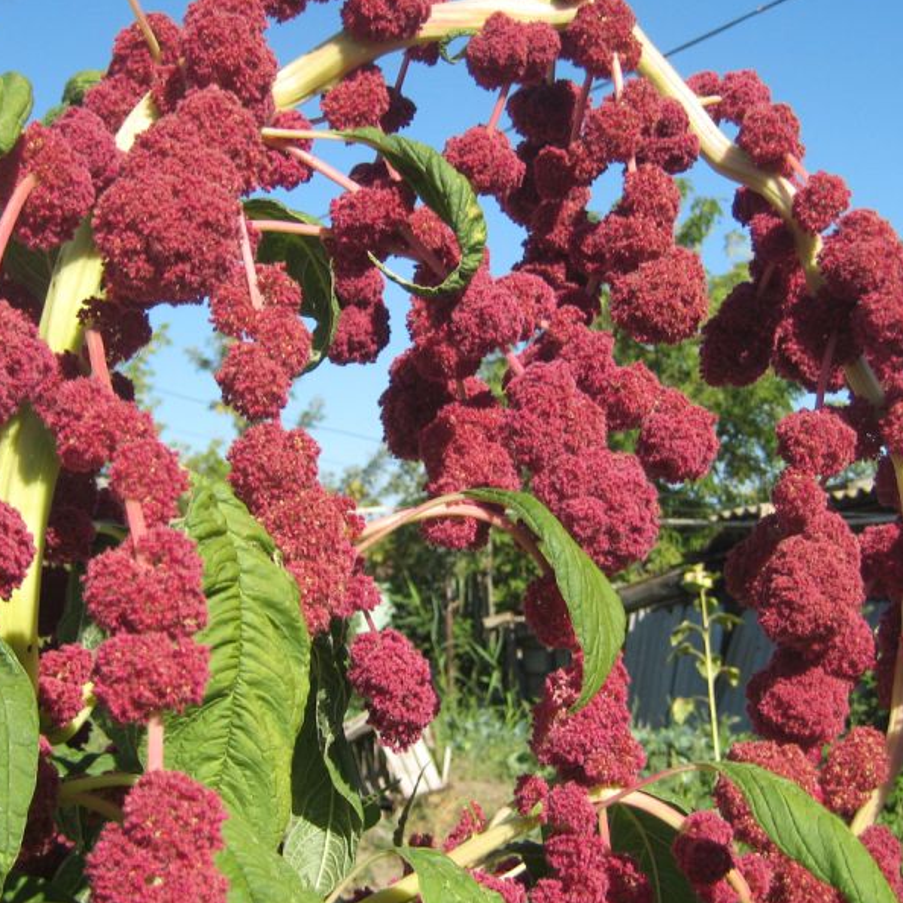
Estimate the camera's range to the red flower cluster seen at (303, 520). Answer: 867 mm
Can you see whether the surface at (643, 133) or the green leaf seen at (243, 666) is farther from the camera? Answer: the surface at (643, 133)
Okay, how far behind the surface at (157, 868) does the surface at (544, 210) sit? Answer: 296 mm
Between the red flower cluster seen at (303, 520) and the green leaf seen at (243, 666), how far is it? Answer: 75 mm
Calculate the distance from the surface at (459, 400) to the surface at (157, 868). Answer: 342 mm
